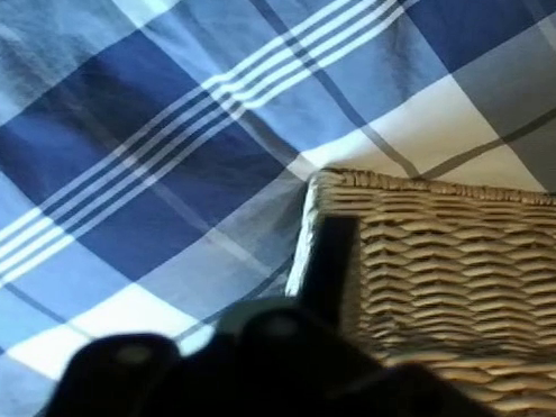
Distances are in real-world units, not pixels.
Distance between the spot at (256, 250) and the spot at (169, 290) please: 0.082 m
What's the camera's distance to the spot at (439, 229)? 0.606 m
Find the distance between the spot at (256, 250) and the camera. 0.695 m
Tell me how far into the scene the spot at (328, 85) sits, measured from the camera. 0.606 m
